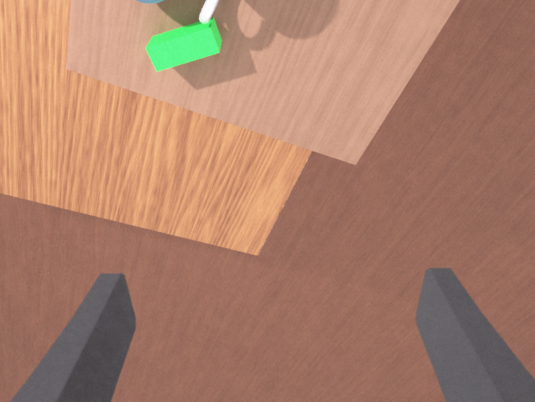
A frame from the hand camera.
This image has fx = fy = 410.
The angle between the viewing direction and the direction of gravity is 40 deg.
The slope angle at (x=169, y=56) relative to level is 0 deg.
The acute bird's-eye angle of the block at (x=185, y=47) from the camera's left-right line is 16 deg.
